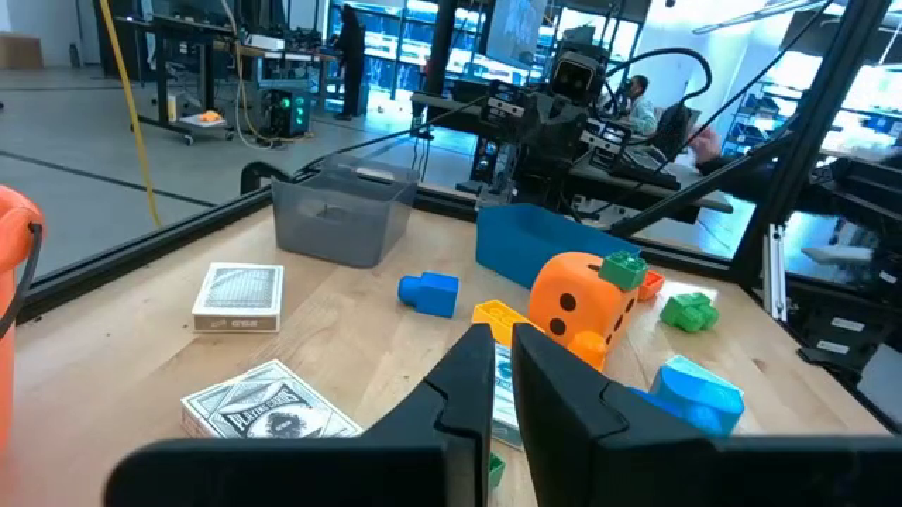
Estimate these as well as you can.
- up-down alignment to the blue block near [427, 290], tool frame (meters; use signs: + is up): -0.13
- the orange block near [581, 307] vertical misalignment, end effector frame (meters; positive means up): -0.13
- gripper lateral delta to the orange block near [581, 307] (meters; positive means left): -0.10
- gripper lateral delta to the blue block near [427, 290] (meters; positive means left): 0.04
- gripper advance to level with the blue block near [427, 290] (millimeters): 314
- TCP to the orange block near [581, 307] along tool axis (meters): 0.27
